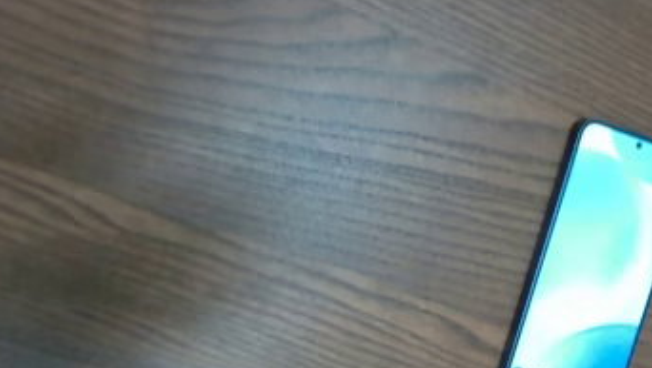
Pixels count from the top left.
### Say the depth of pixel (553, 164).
33.7 cm

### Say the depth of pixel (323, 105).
30.6 cm

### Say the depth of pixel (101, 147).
28.2 cm

